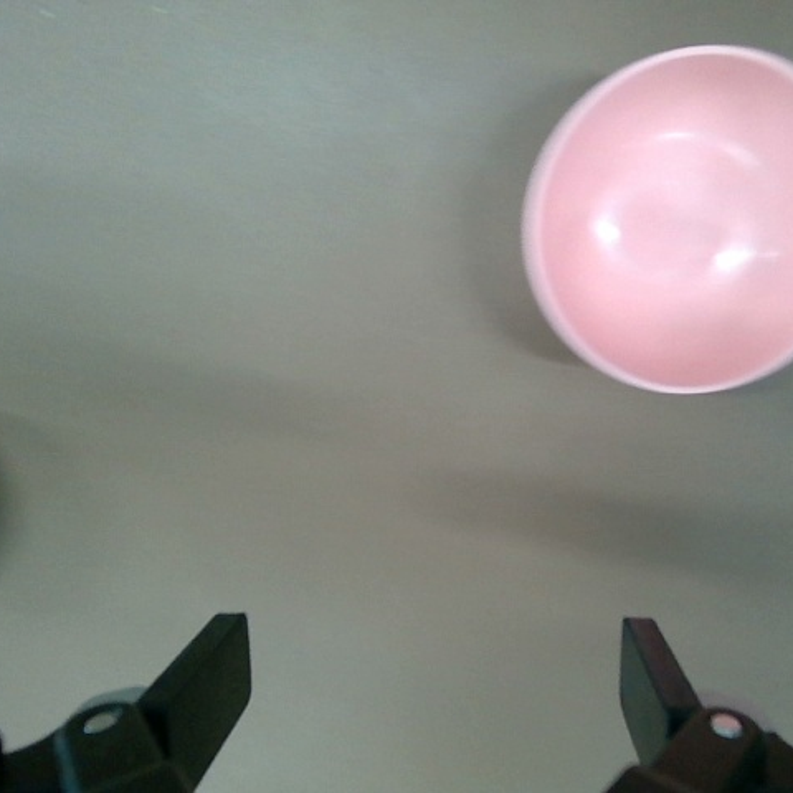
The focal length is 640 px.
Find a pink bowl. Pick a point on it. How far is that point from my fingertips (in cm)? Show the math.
Where the fingertips would meet: pixel (441, 631), depth ≈ 16.4 cm
Pink bowl: pixel (698, 215), depth ≈ 29.8 cm
Forward = object depth - fingertip depth = 29.8 - 16.4 = 13.4 cm
Right of the fingertips ≈ 11.1 cm
Down from the fingertips ≈ -14.6 cm
Total distance = √(forward² + right² + down²) = √(13.4² + 11.1² + (-14.6)²) = 22.7 cm
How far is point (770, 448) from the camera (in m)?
0.34
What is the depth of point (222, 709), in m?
0.13
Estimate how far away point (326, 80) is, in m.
0.30
